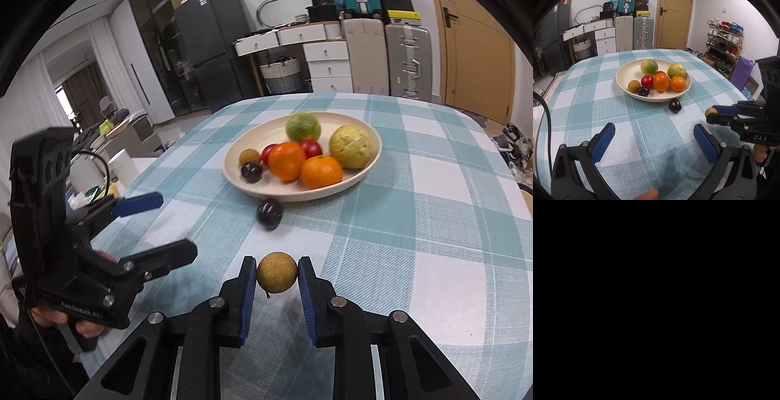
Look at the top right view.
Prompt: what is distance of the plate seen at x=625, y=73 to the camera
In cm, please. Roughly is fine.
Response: 26

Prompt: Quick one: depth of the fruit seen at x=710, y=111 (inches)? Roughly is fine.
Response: 5

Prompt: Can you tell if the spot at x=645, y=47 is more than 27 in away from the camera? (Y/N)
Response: Y

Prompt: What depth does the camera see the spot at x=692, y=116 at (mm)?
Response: 180

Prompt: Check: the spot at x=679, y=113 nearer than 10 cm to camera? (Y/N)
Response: N

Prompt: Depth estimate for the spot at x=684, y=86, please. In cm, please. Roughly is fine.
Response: 21

